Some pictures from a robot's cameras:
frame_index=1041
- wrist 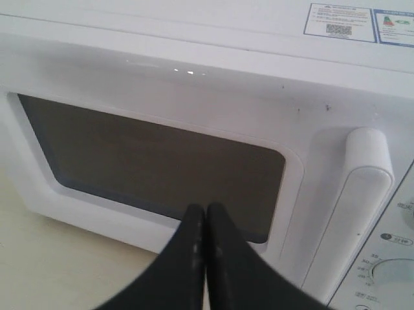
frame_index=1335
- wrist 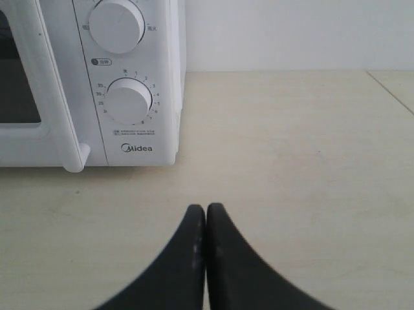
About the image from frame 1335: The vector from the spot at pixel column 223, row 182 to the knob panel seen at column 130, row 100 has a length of 154 millimeters.
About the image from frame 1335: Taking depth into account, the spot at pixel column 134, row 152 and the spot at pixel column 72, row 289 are 152 millimeters apart.
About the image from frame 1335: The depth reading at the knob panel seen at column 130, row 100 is 317 millimeters.
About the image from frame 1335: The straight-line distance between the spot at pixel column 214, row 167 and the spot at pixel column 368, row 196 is 187 millimeters.
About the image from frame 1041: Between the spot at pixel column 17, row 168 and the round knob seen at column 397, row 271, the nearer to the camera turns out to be the round knob seen at column 397, row 271.
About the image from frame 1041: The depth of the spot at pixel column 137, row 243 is 338 millimeters.
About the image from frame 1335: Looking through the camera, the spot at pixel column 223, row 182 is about 394 millimeters away.
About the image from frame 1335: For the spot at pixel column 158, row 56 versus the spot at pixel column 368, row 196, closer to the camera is the spot at pixel column 158, row 56.
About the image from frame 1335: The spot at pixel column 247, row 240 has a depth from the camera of 323 millimeters.
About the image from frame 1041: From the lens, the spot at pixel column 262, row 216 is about 246 millimeters away.
